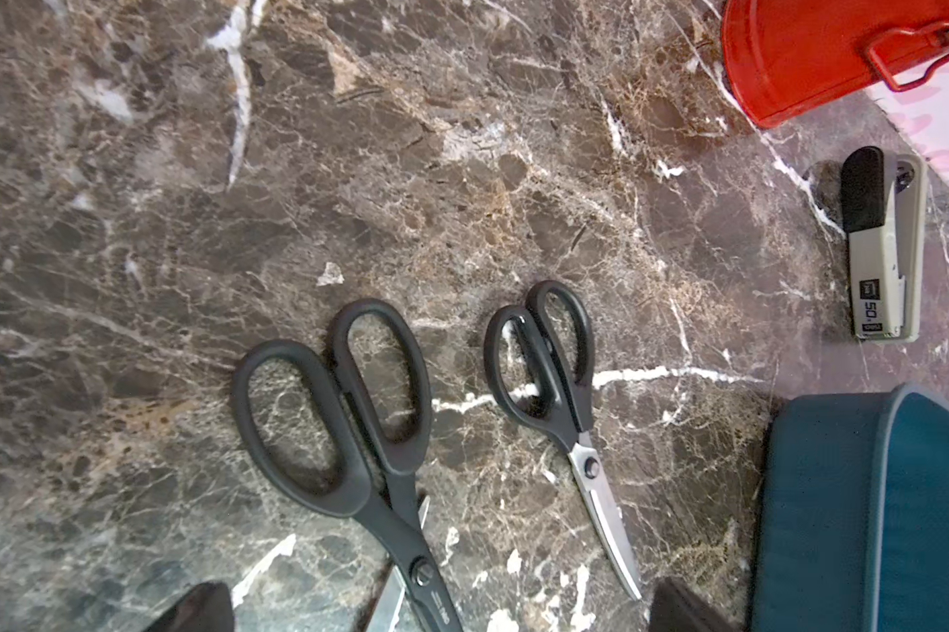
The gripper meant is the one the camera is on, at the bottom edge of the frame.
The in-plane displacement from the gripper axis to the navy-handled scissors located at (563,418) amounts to 2.3 inches to the right and 1.3 inches down.
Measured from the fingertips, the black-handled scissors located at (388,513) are 3.1 inches away.
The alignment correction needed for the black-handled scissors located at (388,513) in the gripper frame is 0.8 inches to the left and 1.6 inches down.
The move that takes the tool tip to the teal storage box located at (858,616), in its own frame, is 8.7 inches to the right, 5.4 inches down and 3.6 inches forward.
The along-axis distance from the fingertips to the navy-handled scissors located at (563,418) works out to 4.4 inches.
